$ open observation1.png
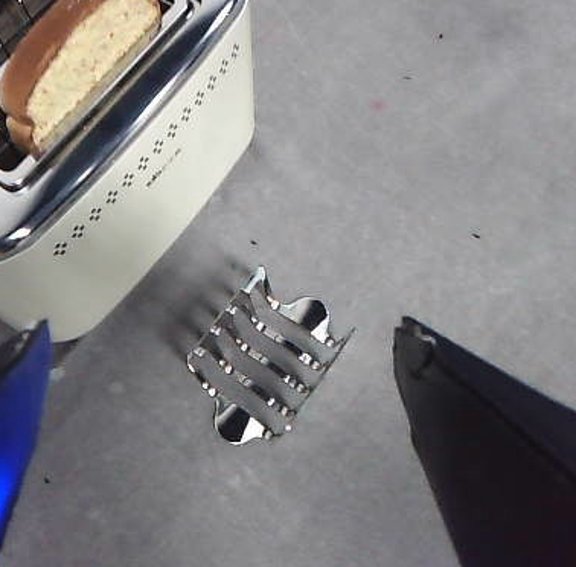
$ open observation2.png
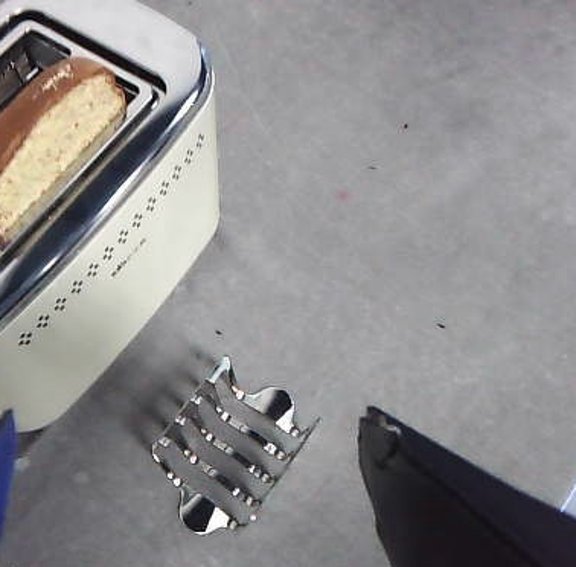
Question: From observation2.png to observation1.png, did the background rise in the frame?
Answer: yes

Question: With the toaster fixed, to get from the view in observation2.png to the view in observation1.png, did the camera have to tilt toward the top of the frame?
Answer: no

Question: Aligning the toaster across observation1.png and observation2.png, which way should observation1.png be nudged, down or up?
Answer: down

